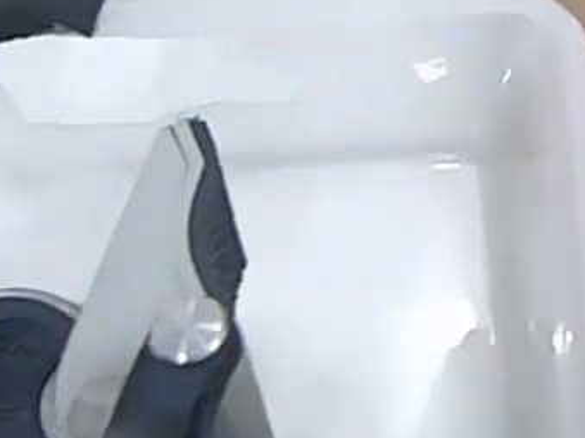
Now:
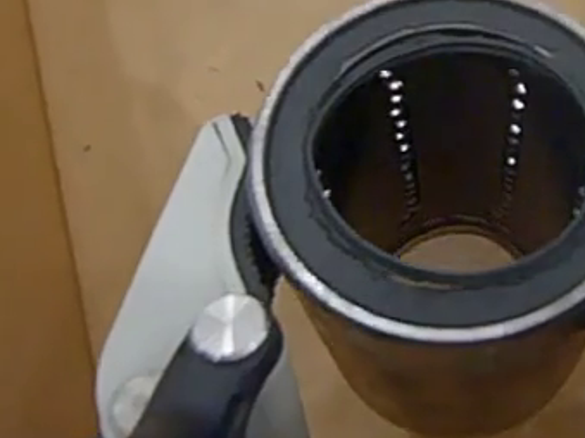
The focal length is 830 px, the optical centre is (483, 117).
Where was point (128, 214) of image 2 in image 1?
hidden
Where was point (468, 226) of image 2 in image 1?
out of view
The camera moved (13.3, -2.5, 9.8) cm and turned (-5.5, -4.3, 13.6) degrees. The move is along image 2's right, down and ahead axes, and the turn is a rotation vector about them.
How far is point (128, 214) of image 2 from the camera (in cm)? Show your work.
In image 1: hidden, so can't triangulate
Depth ~ 18.4 cm
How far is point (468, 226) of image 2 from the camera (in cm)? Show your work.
In image 1: out of view, so can't triangulate
Depth ~ 16.1 cm
